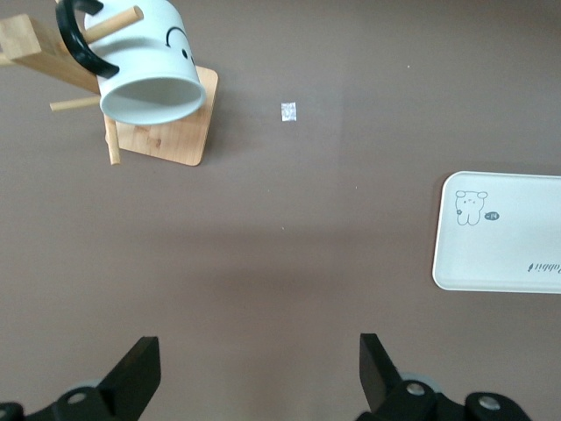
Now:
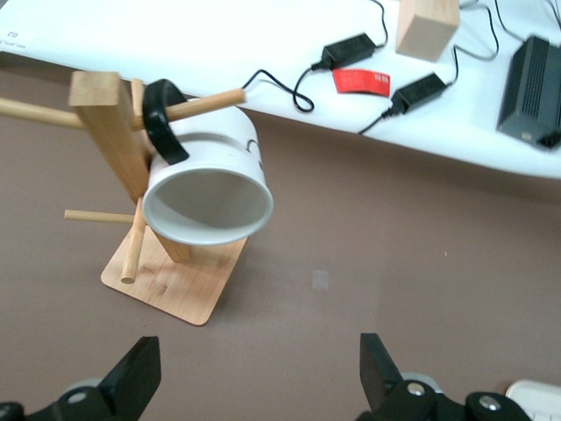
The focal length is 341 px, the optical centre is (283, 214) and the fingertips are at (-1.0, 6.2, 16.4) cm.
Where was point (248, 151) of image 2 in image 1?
[168, 46]
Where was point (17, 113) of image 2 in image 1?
out of view
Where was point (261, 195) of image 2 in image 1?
[192, 84]
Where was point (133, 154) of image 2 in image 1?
[76, 71]
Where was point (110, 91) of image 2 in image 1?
[30, 37]
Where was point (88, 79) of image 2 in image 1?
[7, 28]
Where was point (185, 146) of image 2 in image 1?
[113, 60]
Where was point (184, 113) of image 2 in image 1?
[97, 36]
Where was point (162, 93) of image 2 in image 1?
[73, 13]
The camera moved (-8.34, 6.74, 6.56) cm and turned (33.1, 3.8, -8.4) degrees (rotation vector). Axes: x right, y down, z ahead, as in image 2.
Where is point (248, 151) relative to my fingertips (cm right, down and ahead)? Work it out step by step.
Same point in image 1: (168, 46)
Lens distortion: small
Corrected for the turn = (168, 46) rotated by (-33.1, -3.8, 8.4) degrees = (166, 238)
Disparity in y = 238 - 151 = 87 px
Pixels from centre = 238 - 214 = 24 px
Depth = (focal length · move down - pixels from centre · move ahead) / disparity = (341 · 6.74 - 24 · 6.56) / 87 = (2298.34 - 157.44) / 87 = 2140.9 / 87 = 24.6 cm
Right of the camera = (x - centre x) · depth / focal length = (248 - 283) · 24.6 / 341 = -2.5 cm
Down from the camera = (y - centre y) · depth / focal length = (151 - 214) · 24.6 / 341 = -4.5 cm
From the fingertips = (right, down, depth) - fingertips = (-2.5, -4.5, 24.6) - (-1.0, 6.2, 16.4) = (-1.5, -10.7, 8.2) cm
Would the fingertips close on that exact spot? no
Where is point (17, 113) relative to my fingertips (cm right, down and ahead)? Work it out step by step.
Same point in image 1: out of view, so can't triangulate
Depth by eye ≈ 20.3 cm
Right of the camera ≈ -16.0 cm
Down from the camera ≈ -6.1 cm
From the fingertips = (right, down, depth) - fingertips = (-16.0, -6.1, 20.3) - (-1.0, 6.2, 16.4) = (-15.0, -12.3, 3.9) cm
Would the fingertips close on that exact spot? no
